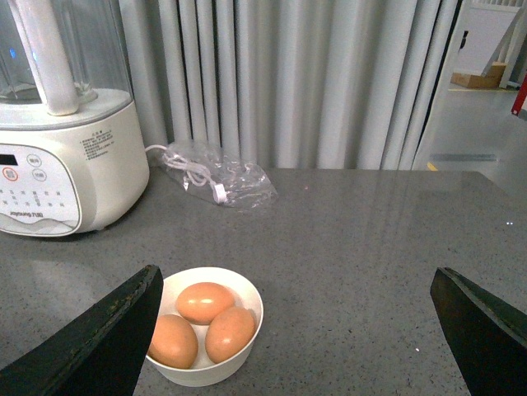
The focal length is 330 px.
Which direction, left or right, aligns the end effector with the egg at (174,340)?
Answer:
Left
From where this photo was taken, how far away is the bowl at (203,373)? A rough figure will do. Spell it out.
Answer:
Twenty-seven centimetres
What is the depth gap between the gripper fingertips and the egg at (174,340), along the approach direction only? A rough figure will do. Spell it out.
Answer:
Eleven centimetres
